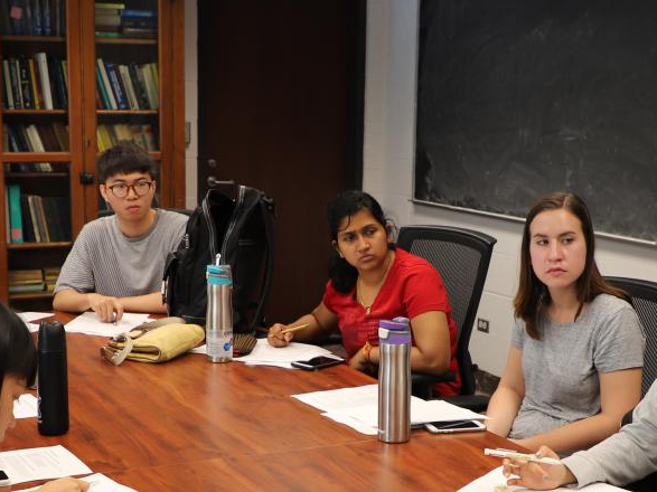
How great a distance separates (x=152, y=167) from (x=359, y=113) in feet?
8.60

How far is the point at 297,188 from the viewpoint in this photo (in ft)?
21.5

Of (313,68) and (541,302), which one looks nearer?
(541,302)

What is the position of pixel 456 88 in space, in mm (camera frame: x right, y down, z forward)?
(641, -781, 5906)

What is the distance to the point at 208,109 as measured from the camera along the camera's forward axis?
20.7 feet

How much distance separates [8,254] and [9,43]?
3.18 ft

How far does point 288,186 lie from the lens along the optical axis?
652 centimetres

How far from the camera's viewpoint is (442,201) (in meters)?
6.06

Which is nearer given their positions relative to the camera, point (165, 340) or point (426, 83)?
point (165, 340)

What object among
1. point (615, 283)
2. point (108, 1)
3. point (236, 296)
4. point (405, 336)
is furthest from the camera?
point (108, 1)

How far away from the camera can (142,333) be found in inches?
134

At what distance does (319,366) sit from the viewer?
329cm

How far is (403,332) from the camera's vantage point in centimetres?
244

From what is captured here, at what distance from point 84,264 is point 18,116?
66.6 inches

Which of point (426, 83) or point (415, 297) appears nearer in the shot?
point (415, 297)

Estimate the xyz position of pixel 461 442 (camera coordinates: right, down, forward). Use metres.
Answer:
(0.29, 0.43, 2.53)

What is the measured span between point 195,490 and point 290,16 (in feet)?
15.0

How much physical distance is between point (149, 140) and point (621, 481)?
3965 millimetres

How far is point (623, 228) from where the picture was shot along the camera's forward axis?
4.81 m

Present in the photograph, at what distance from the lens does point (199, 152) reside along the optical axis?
6.21m

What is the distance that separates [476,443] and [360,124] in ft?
13.9

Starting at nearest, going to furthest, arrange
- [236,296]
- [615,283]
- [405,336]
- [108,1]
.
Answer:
[405,336]
[615,283]
[236,296]
[108,1]

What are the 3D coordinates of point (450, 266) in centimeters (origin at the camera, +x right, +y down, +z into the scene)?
(39, 7, 376)
